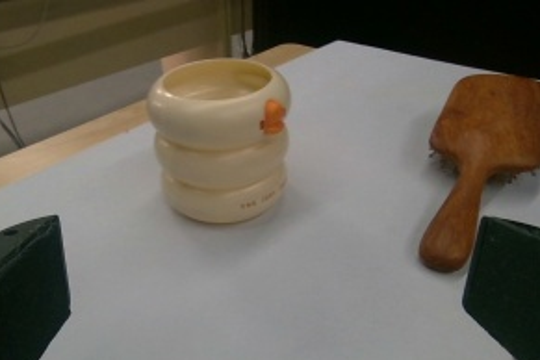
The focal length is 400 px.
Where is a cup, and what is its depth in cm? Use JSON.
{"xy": [219, 140], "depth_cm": 26.5}
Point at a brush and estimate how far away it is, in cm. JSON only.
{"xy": [485, 153], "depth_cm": 31.2}
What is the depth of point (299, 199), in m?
0.34
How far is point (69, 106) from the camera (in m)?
2.17
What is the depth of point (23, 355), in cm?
7.3
